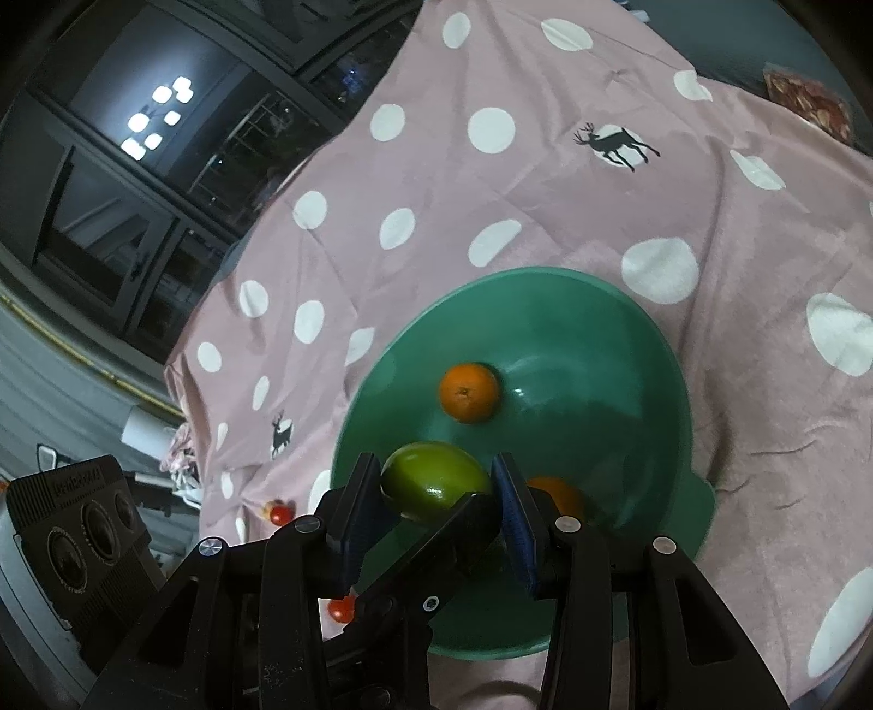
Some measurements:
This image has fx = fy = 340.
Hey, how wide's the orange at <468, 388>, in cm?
4.2 centimetres.
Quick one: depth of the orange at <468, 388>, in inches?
8.9 inches.
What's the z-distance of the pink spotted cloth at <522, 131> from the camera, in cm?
33.2 centimetres.
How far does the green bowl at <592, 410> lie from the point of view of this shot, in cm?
19.0 centimetres.
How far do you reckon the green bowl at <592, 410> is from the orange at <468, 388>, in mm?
84 millimetres.
